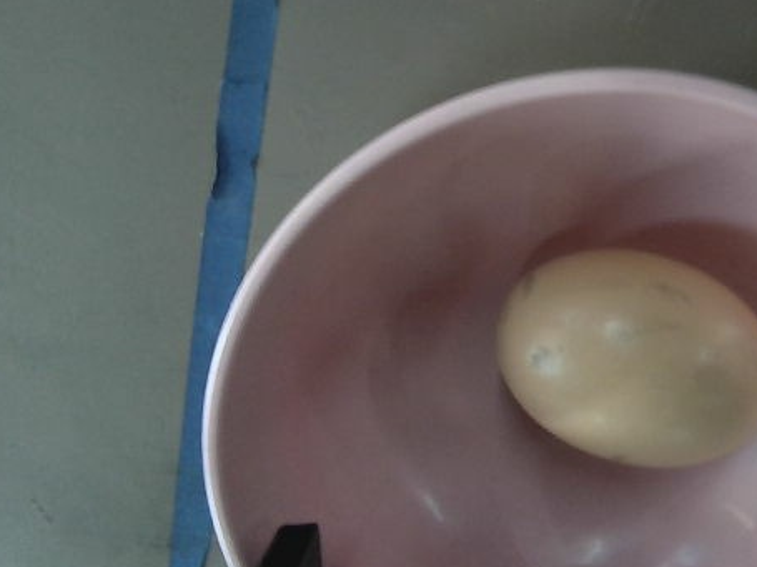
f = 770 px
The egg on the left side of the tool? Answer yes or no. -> No.
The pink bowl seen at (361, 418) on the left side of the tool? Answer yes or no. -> Yes.
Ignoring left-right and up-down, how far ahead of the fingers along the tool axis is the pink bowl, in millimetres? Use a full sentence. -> The forward offset of the pink bowl from the gripper's fingertips along the tool axis is 10 millimetres.
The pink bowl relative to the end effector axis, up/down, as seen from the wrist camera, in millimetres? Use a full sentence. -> In the gripper's own frame, the pink bowl's up/down displacement from the approach line is 23 millimetres up.
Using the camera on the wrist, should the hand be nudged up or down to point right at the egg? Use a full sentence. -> For the fingers to point right at the egg, the wrist-cam view says move up.
